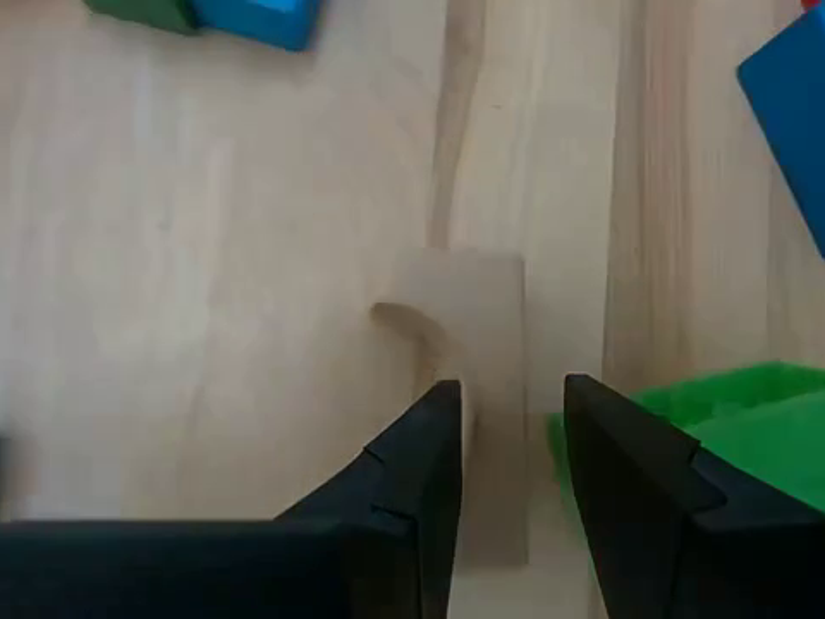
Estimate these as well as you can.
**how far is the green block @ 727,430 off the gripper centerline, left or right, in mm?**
Lining my fingers up with the green block @ 727,430 takes a sideways move of 44 millimeters right.

